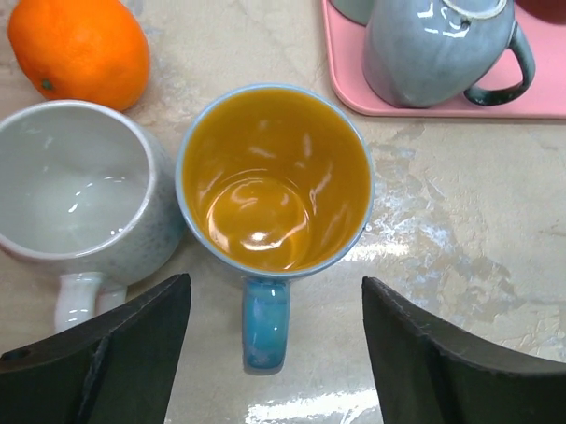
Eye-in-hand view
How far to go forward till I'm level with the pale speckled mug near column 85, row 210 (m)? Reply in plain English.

In the pointing direction, the distance still to close between the jaws and the pale speckled mug near column 85, row 210 is 0.090 m.

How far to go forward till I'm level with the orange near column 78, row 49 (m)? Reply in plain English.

In the pointing direction, the distance still to close between the jaws and the orange near column 78, row 49 is 0.127 m.

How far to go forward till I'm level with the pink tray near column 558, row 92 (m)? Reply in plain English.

In the pointing direction, the distance still to close between the jaws and the pink tray near column 558, row 92 is 0.234 m.

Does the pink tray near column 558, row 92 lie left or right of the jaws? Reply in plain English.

Aligning the TCP with the pink tray near column 558, row 92 requires a shift to the right.

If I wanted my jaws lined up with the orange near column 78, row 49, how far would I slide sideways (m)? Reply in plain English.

Taken left-right from the claw, the orange near column 78, row 49 is located 0.111 m left.

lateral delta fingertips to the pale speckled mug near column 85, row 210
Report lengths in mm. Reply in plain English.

Relative to the jaws, the side-to-side position of the pale speckled mug near column 85, row 210 is 132 mm left.

